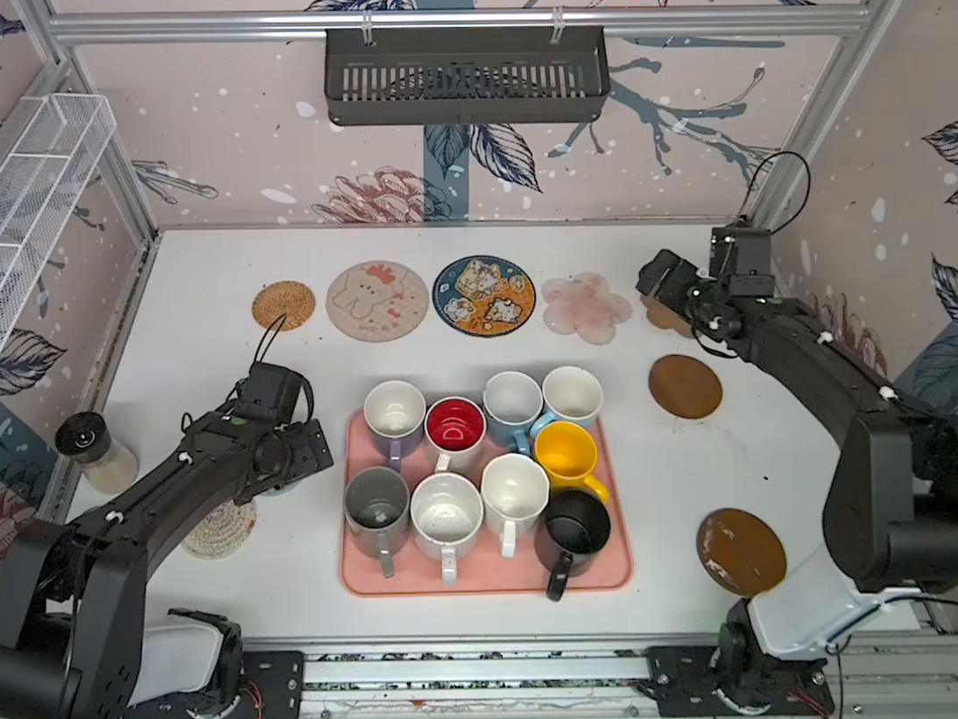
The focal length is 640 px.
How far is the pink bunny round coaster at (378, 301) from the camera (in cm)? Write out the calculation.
Edges: (327, 301), (428, 301)
True size ≈ 17.7 cm
Size in the image = 428 - 327 = 101 px
Distance from the camera = focal length × true size / size in the image = 640 × 17.7 / 101 = 112.2 cm
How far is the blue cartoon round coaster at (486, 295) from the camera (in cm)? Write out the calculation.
Edges: (433, 295), (538, 295)
True size ≈ 18.2 cm
Size in the image = 538 - 433 = 105 px
Distance from the camera = focal length × true size / size in the image = 640 × 18.2 / 105 = 110.9 cm
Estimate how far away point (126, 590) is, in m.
0.43
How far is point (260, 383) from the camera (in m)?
0.73
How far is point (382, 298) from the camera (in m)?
1.12
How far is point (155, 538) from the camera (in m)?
0.48
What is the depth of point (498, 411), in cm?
93.5
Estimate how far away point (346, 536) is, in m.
0.85
